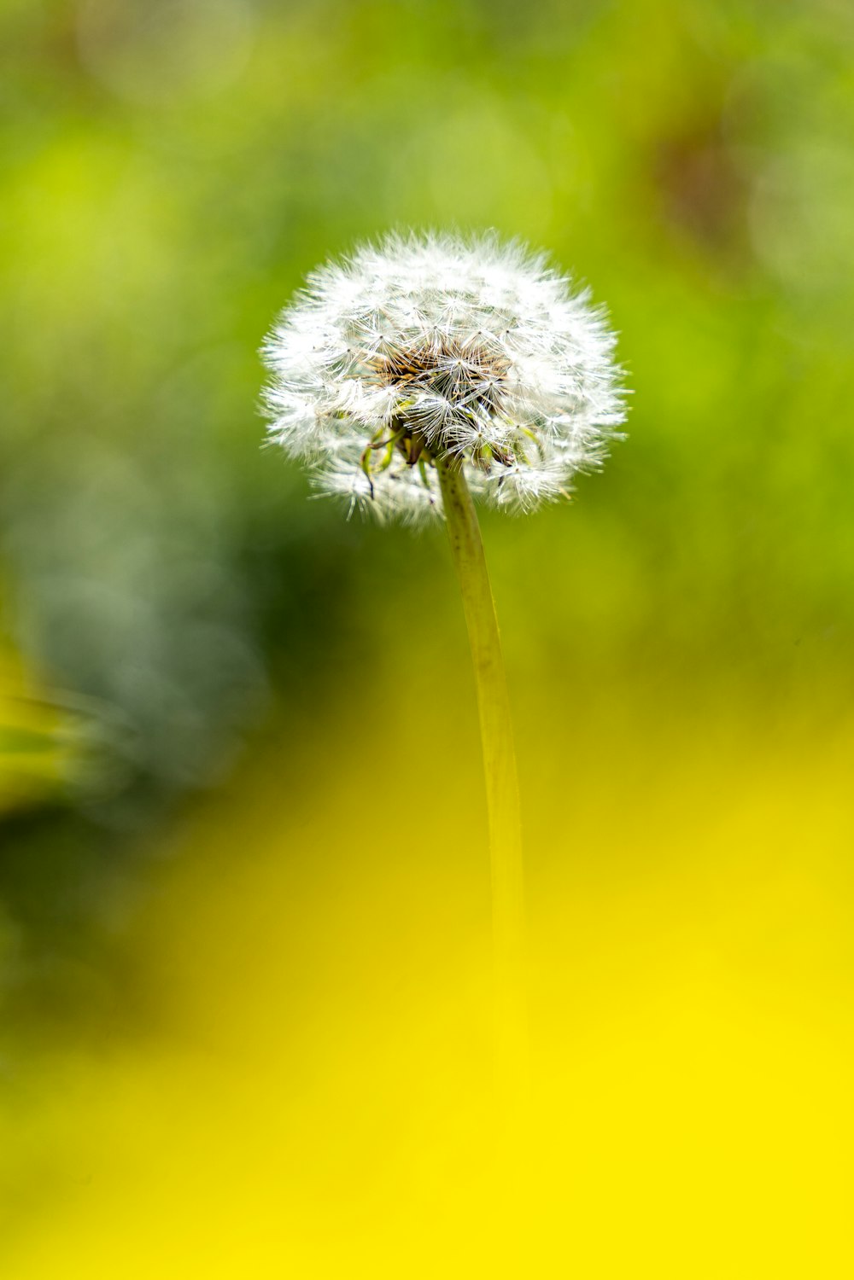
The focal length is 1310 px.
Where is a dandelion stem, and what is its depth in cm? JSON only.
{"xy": [498, 786], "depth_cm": 13.5}
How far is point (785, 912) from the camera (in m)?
0.171
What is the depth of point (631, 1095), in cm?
12.0
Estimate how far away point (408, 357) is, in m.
0.164
